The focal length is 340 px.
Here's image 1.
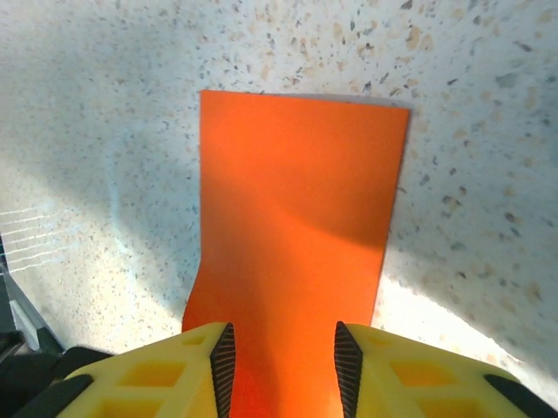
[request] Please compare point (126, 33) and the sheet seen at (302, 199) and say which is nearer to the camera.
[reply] the sheet seen at (302, 199)
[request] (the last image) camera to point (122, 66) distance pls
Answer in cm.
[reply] 19.0 centimetres
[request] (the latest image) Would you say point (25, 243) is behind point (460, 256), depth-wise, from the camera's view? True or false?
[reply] true
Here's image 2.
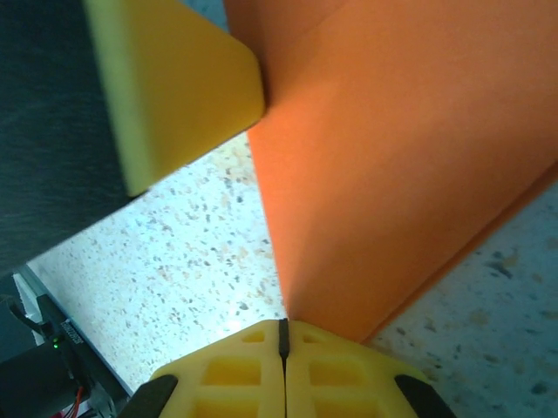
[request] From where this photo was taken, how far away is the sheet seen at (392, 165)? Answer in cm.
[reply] 6.4 centimetres
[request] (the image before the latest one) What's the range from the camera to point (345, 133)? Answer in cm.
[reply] 10.9 centimetres
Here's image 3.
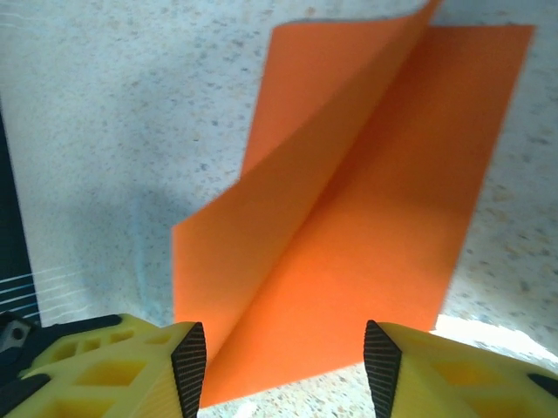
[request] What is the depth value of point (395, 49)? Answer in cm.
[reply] 10.9 centimetres
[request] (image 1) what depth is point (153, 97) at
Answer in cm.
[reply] 17.7 centimetres
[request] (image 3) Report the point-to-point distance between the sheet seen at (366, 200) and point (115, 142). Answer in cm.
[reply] 21.9 centimetres
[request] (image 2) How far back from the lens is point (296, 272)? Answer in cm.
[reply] 8.9 centimetres
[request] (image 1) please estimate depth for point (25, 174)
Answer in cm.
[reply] 37.4 centimetres
